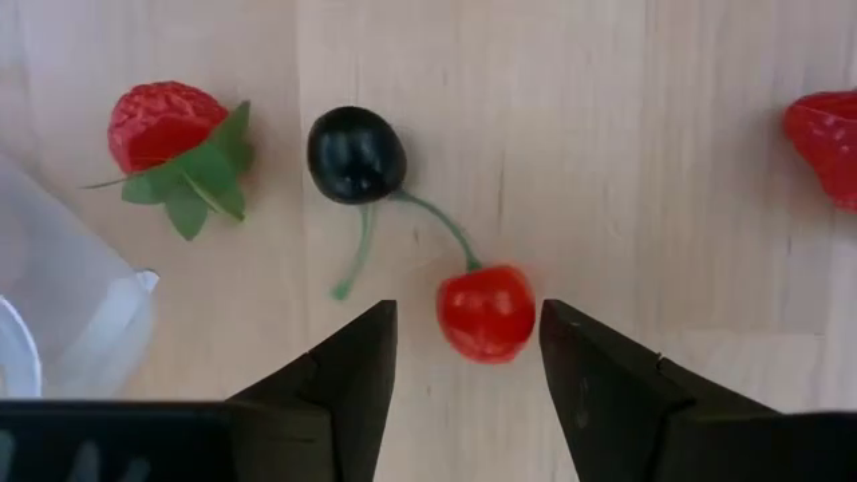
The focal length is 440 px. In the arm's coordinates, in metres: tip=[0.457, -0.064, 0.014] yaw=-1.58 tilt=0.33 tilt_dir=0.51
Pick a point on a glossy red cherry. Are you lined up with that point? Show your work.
Glossy red cherry: pixel (485, 311)
Spot straight below the gripper: (472, 321)
Gap right in the picture ≈ 0.003 m
Gap up in the picture ≈ 0.004 m
Picture right, in the arm's axes = (cos(yaw), sin(yaw)) = (cos(-1.58), sin(-1.58)) = (-0.009, -1.000)
Picture up, in the arm's axes = (-sin(yaw), cos(yaw)) = (1.000, -0.009)
Move = gap right · picture right + gap up · picture up = 0.003 · (-0.009, -1.000) + 0.004 · (1.000, -0.009) = (0.004, -0.003) m
Goal = tip + move = (0.457, -0.064) + (0.004, -0.003) = (0.461, -0.067) m
Length of the move = √(0.004² + (-0.003)²) = 0.005 m
Lined up (within 0.02 m)? 0.005 < 0.02, so yes
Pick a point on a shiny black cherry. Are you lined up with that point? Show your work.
Shiny black cherry: pixel (358, 154)
Spot straight below the gripper: (472, 321)
Gap right in the picture ≈ -0.026 m
Gap up in the picture ≈ 0.041 m
Picture right, in the arm's axes = (cos(yaw), sin(yaw)) = (cos(-1.58), sin(-1.58)) = (-0.009, -1.000)
Picture up, in the arm's axes = (-sin(yaw), cos(yaw)) = (1.000, -0.009)
Move = gap right · picture right + gap up · picture up = -0.026 · (-0.009, -1.000) + 0.041 · (1.000, -0.009) = (0.041, 0.026) m
Goal = tip + move = (0.457, -0.064) + (0.041, 0.026) = (0.498, -0.038) m
Length of the move = √(0.041² + 0.026²) = 0.049 m
Lined up (within 0.02 m)? 0.049 ≥ 0.02, so no
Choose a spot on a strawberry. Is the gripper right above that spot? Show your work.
Strawberry: pixel (168, 129)
Spot straight below the gripper: (472, 321)
Gap right in the picture ≈ -0.073 m
Gap up in the picture ≈ 0.047 m
Picture right, in the arm's axes = (cos(yaw), sin(yaw)) = (cos(-1.58), sin(-1.58)) = (-0.009, -1.000)
Picture up, in the arm's axes = (-sin(yaw), cos(yaw)) = (1.000, -0.009)
Move = gap right · picture right + gap up · picture up = -0.073 · (-0.009, -1.000) + 0.047 · (1.000, -0.009) = (0.048, 0.073) m
Goal = tip + move = (0.457, -0.064) + (0.048, 0.073) = (0.505, 0.009) m
Length of the move = √(0.048² + 0.073²) = 0.087 m
Lined up (within 0.02 m)? 0.087 ≥ 0.02, so no
